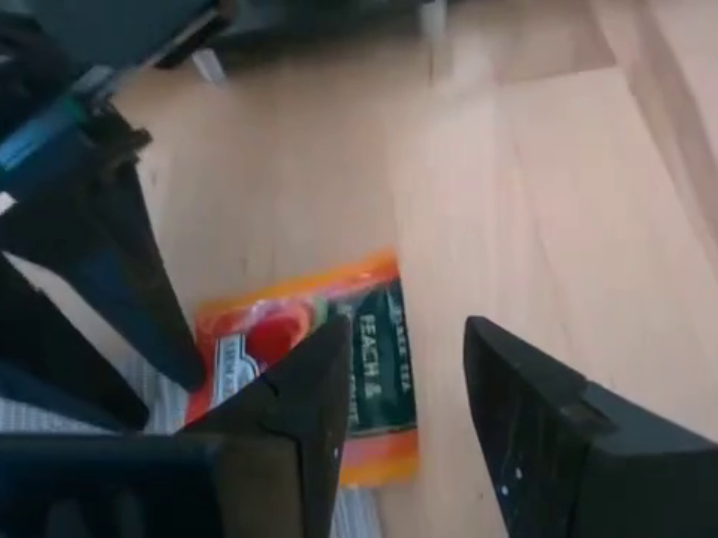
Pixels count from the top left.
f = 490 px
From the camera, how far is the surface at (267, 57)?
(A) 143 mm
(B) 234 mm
(B) 234 mm
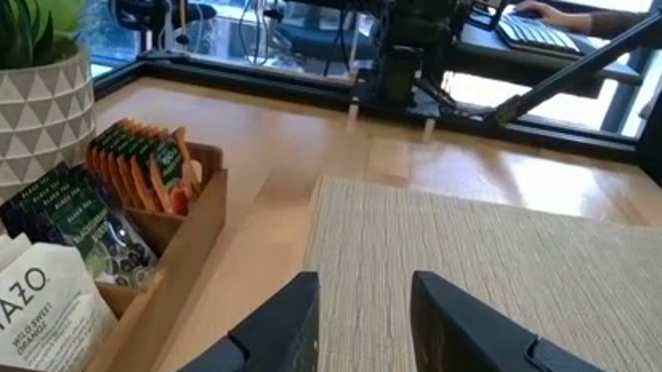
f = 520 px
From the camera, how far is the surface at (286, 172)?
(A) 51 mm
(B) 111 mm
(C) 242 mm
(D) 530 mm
(D) 530 mm
